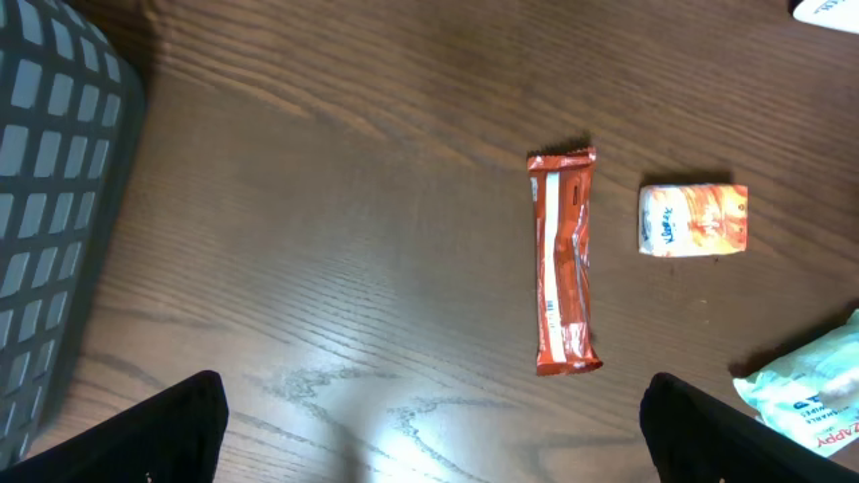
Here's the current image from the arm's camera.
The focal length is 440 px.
<question>What is the distance that the fingertips are from the brown-orange snack bar at (561,173)?</question>
<answer>The fingertips are 28.2 cm from the brown-orange snack bar at (561,173).</answer>
<question>Left or right: which way must the jaws travel to line up with the packet at (693,216)?</question>
<answer>Right, I think.</answer>
<question>Determine if the end effector, advanced 10 cm along its pointing direction, would still be short of the packet at (693,216). (yes/no)</question>
<answer>Yes.</answer>
